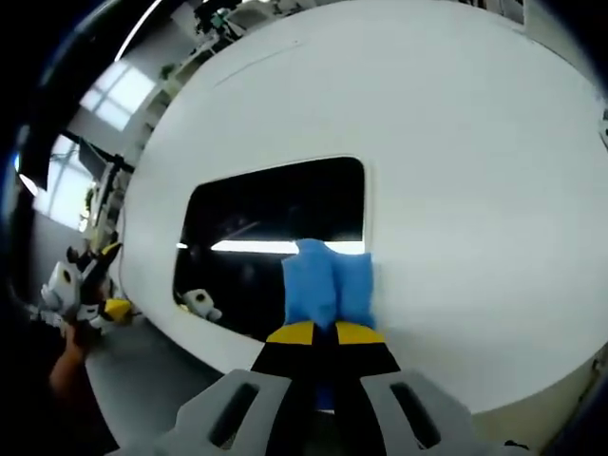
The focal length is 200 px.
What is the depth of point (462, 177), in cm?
12.5
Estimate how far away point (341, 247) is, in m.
0.139
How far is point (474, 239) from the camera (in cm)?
11.1
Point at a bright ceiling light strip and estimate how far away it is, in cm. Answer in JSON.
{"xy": [351, 247], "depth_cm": 13.7}
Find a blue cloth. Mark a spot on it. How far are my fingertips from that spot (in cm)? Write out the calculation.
Where the fingertips would meet: at (331, 313), depth ≈ 12.8 cm
Blue cloth: at (328, 282), depth ≈ 11.1 cm
Ahead = object depth − fingertip depth = 11.1 − 12.8 = -1.7 cm
Right of the fingertips ≈ -0.4 cm
Down from the fingertips ≈ -2.7 cm
Distance = √(ahead² + right² + down²) = √((-1.7)² + (-0.4)² + (-2.7)²) = 3.2 cm
